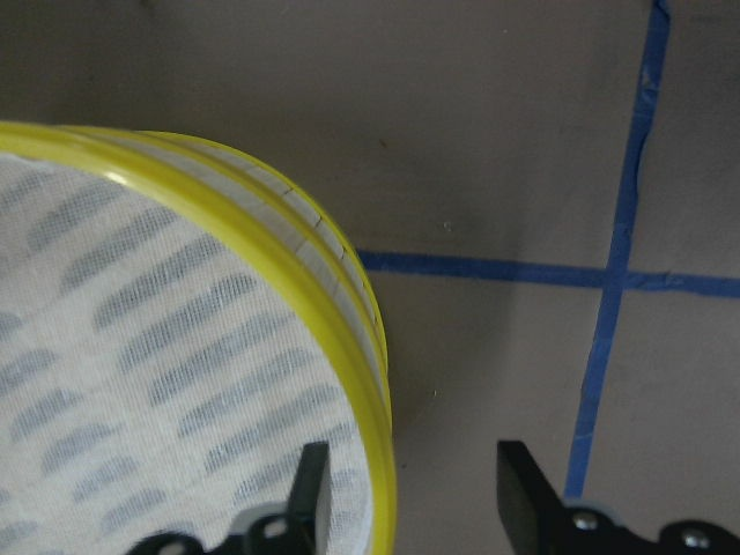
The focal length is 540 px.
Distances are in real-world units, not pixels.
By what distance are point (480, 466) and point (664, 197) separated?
0.537ft

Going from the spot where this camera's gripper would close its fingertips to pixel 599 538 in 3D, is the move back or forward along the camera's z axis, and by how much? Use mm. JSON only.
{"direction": "back", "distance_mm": 56}

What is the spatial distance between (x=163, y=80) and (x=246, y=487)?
0.179 metres

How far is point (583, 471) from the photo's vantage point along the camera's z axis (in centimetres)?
28.7

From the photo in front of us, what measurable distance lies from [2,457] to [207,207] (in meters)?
0.135

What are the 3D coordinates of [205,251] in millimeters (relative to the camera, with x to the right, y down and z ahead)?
(-54, -8, 173)

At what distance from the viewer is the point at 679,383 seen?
0.900 feet

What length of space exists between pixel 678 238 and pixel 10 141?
0.878ft

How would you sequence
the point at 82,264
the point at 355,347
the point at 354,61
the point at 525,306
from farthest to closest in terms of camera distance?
the point at 525,306 → the point at 354,61 → the point at 82,264 → the point at 355,347

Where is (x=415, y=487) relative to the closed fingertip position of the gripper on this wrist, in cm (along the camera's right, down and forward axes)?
(1.2, 5.6, 13.0)

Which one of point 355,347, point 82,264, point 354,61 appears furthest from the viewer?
point 354,61

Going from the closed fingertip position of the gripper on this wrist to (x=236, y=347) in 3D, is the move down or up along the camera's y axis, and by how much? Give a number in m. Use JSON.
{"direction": "up", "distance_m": 0.034}

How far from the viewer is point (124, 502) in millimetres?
195

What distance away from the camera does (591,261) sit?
0.260 meters

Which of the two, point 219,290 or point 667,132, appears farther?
point 667,132

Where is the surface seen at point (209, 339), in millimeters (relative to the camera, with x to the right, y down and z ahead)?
(-55, 21, 181)

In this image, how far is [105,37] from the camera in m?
0.239

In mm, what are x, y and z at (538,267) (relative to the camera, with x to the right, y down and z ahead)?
(81, -5, 261)

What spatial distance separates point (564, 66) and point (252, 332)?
17.9cm

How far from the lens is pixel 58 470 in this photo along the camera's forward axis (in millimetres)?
193

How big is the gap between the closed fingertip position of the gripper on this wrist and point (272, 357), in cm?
5.9

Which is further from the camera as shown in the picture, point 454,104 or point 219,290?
point 454,104

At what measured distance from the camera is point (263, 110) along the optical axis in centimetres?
24.6

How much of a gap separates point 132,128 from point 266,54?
0.071 metres

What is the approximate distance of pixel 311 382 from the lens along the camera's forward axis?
182 mm

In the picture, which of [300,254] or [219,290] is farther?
[219,290]

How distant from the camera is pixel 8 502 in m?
0.196
